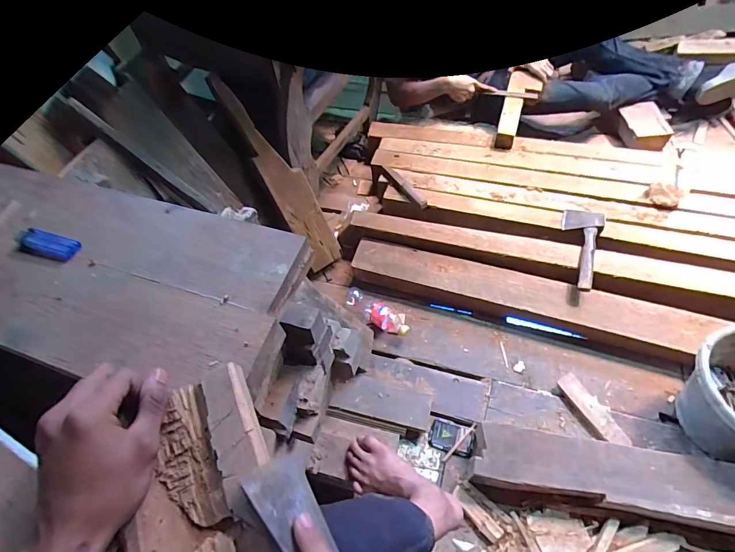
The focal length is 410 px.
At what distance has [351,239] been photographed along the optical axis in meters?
1.23

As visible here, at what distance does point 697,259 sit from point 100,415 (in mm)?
1357

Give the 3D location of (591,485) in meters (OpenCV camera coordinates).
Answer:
(0.458, 0.427, 0.836)

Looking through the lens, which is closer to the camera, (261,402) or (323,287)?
(261,402)

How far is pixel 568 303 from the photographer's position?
3.568 feet

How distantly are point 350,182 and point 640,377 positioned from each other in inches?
40.12

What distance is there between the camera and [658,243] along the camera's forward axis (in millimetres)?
1121

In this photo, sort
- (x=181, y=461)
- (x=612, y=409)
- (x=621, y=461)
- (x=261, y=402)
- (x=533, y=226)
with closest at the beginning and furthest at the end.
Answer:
(x=181, y=461)
(x=261, y=402)
(x=621, y=461)
(x=612, y=409)
(x=533, y=226)

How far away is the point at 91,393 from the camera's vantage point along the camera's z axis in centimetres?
31.2

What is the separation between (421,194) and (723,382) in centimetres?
86.6

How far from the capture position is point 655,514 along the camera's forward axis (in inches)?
31.68

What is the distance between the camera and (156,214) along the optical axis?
493 millimetres

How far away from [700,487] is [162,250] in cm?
106.5

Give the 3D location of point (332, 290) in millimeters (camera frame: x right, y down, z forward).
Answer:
(-103, 44, 1220)

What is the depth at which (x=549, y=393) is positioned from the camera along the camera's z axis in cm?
102.0

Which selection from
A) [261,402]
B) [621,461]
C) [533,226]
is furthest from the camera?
[533,226]

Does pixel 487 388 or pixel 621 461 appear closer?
pixel 621 461

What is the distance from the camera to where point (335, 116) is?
163.6cm

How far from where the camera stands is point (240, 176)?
1022 millimetres

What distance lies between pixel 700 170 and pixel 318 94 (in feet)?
3.63

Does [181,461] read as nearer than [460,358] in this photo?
Yes

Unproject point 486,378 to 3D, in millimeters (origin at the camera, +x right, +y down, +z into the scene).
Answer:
(305, 264, 1052)

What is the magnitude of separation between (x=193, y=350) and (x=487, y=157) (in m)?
1.19
